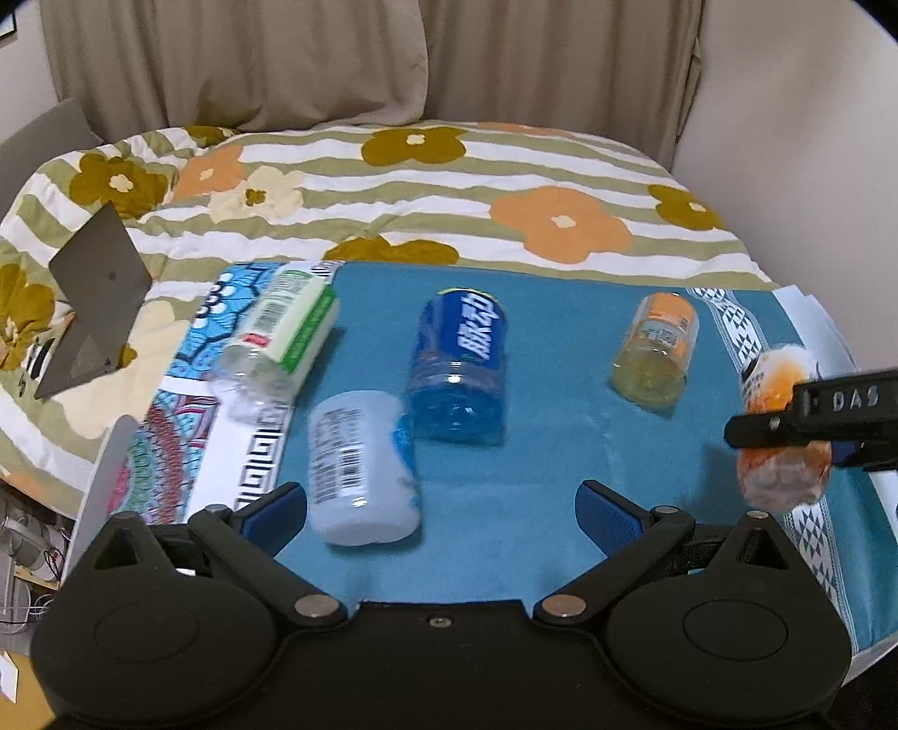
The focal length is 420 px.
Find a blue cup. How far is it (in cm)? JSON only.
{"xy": [458, 365], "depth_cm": 24.3}
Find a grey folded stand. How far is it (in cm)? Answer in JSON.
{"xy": [93, 295], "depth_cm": 47.0}
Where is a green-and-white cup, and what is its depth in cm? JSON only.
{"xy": [281, 343], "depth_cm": 25.7}
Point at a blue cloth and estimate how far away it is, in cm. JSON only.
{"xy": [562, 393], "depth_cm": 30.3}
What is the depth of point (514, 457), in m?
0.273
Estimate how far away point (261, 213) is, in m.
0.782
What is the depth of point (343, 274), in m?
0.379
